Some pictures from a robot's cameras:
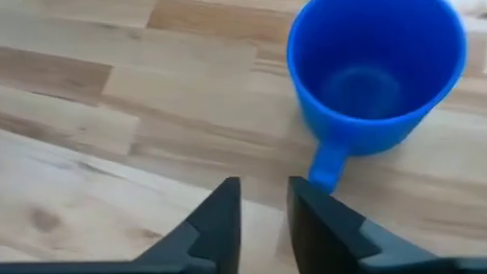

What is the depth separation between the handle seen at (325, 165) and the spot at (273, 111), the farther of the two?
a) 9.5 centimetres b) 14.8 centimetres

a)

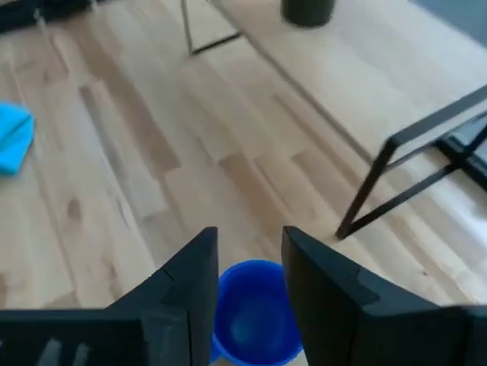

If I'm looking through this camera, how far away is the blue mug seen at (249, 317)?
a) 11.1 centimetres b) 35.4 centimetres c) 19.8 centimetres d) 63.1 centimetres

b)

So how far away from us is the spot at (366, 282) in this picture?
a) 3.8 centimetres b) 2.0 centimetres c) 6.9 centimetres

c)

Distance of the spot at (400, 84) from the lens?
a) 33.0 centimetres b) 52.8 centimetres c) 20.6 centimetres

a)

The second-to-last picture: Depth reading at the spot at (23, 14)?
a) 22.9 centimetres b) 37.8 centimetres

b)

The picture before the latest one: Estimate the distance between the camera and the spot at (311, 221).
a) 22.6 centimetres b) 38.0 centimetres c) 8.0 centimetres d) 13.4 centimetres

c)

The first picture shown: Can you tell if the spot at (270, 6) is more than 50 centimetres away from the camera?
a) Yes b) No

b)

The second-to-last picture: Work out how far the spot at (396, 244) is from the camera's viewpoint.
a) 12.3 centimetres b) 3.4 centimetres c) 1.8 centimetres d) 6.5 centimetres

d)

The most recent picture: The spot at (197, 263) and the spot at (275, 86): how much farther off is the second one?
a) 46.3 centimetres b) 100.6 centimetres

a)

